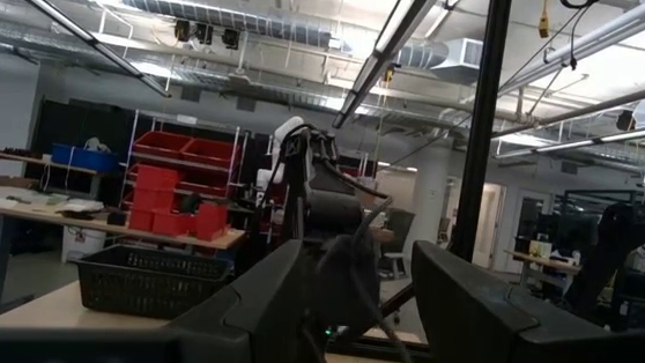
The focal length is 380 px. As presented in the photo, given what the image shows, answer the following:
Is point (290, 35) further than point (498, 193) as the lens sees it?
No

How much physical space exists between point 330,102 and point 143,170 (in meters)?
3.155

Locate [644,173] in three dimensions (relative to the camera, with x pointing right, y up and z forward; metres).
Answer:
(4.373, 0.103, 4.951)

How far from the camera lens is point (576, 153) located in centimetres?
520.8

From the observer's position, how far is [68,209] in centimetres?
259.4

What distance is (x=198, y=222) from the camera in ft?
8.031

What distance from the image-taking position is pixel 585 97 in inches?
158.92

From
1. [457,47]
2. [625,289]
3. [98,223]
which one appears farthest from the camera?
[625,289]

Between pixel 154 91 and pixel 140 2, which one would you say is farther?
pixel 154 91

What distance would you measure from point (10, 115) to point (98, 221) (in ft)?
12.765

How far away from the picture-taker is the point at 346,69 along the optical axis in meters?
4.624

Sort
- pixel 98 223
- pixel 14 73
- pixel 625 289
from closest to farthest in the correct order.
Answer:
pixel 98 223 < pixel 625 289 < pixel 14 73

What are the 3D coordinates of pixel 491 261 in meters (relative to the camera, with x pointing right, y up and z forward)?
(2.351, -1.115, 5.092)

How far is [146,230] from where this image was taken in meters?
2.346

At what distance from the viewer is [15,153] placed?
15.939 feet

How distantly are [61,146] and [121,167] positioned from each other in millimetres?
745

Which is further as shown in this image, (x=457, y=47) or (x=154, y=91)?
(x=154, y=91)

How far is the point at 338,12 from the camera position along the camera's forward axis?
144.33 inches

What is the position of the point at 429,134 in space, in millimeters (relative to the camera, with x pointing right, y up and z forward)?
(1529, 666, 5348)

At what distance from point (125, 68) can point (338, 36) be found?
118.00 inches

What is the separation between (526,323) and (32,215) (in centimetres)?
291.4

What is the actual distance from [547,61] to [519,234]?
275.2cm

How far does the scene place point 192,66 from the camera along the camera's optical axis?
486.5 centimetres
